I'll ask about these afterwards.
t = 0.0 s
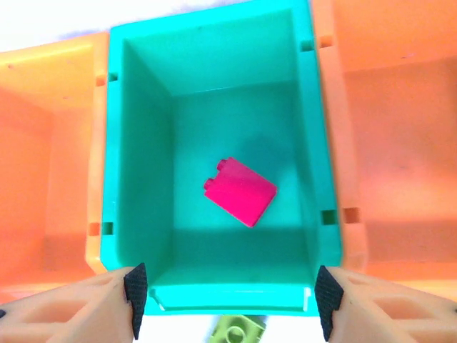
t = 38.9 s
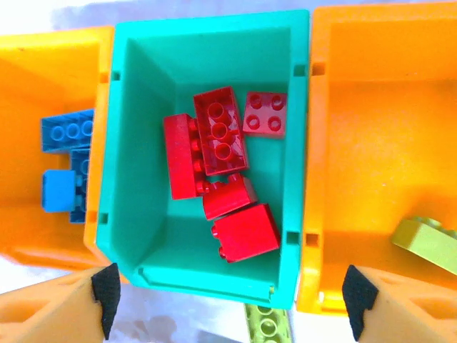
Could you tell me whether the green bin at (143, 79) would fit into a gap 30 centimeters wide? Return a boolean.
true
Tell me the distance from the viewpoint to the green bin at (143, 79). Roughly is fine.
19 centimeters
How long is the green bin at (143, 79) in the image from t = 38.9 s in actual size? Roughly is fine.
18 centimeters
